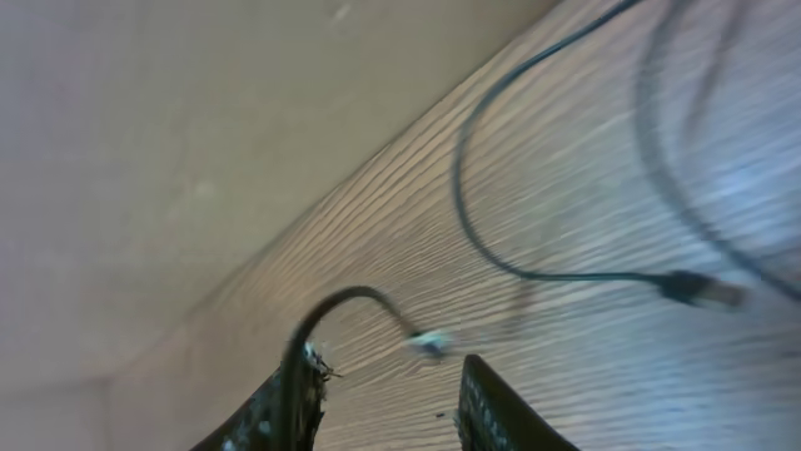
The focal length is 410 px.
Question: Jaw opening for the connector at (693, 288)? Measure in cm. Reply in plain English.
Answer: Side to side, the width of the connector at (693, 288) is about 1.5 centimetres.

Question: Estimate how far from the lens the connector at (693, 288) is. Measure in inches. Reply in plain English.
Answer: The z-distance from the camera to the connector at (693, 288) is 7.5 inches.

